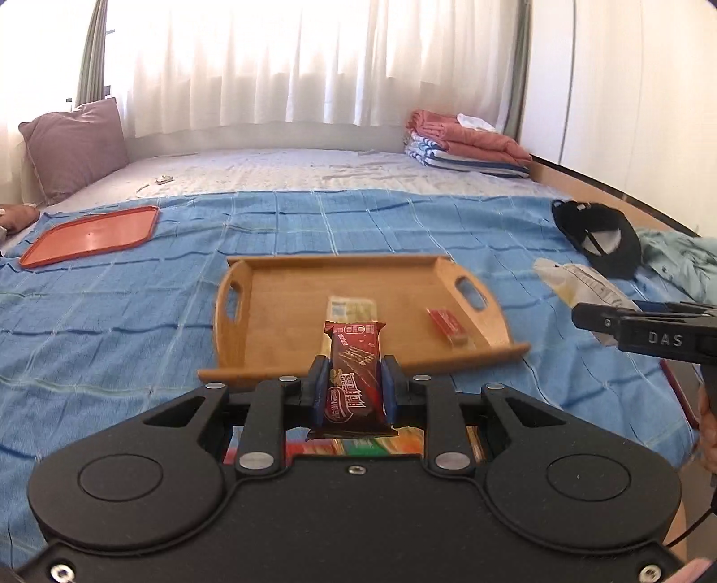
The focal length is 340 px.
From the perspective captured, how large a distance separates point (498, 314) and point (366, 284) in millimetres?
197

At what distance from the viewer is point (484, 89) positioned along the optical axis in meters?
1.59

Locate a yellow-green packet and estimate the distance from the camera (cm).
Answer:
[352,310], 43.2 cm

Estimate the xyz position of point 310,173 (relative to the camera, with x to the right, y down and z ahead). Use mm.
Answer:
(-165, -385, 1136)

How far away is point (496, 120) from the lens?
169.2cm

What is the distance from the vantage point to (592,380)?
33.9cm

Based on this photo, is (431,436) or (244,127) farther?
(244,127)

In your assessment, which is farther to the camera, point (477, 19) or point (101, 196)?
point (477, 19)

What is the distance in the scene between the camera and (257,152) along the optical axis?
1.46 metres

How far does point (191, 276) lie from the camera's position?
1.559 feet

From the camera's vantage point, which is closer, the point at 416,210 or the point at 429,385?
the point at 429,385

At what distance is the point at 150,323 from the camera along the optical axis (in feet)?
1.22

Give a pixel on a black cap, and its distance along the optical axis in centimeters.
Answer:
(601, 238), 74.0 centimeters

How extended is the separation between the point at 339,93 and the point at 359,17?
0.43 m

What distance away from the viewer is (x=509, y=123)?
1.65m

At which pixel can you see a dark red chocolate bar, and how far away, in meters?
[353, 372], 0.141 meters

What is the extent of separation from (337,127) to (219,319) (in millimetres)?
1491

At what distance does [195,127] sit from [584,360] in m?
1.78

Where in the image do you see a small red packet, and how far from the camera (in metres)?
(446,323), 0.410 metres

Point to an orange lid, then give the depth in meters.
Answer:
[90, 236], 0.590 meters

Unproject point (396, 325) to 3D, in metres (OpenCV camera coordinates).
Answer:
(0.050, 0.055, 0.421)

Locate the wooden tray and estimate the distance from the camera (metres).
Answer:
(287,310), 0.428 metres

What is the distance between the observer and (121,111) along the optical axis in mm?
1249
